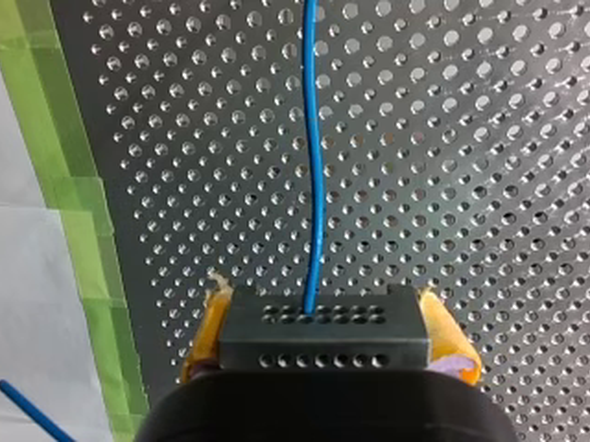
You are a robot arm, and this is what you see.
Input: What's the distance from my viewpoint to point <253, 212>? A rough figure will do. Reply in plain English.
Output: Depth: 41 cm.
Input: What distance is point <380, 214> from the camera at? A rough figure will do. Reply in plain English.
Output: 39 cm from the camera.
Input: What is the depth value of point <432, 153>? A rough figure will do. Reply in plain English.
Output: 37 cm or so.
